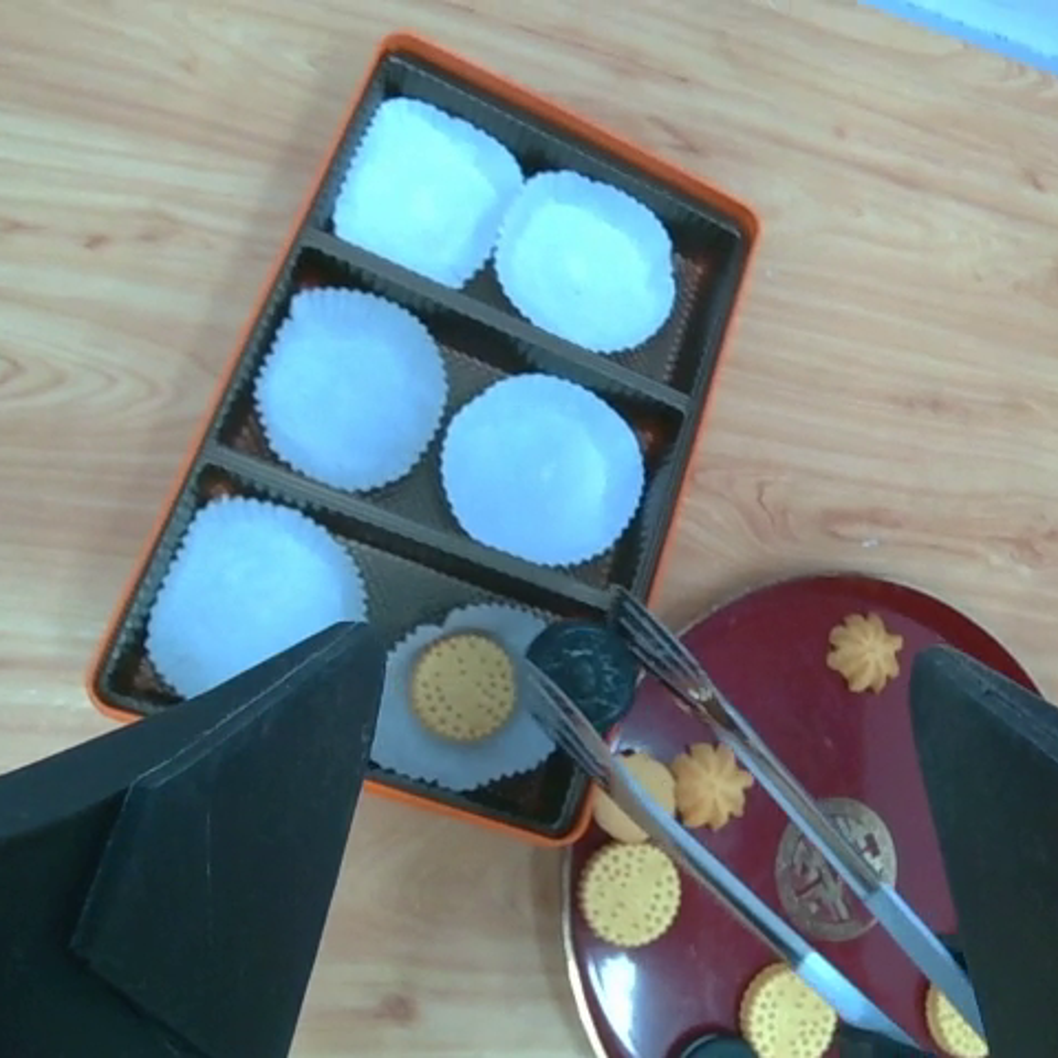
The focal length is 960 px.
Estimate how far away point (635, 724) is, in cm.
46.2
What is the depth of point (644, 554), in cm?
43.7
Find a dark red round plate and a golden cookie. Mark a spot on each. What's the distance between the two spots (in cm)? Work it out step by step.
Dark red round plate: at (657, 992), depth ≈ 44.1 cm
Golden cookie: at (631, 876), depth ≈ 43.9 cm
Offset in the image plane ≈ 5.7 cm
Depth offset = 44.1 - 43.9 = 0.2 cm
Straight-line distance = √(offset in the image plane² + depth offset²) = √(5.7² + 0.2²) = 5.7 cm
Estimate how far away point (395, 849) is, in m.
0.419
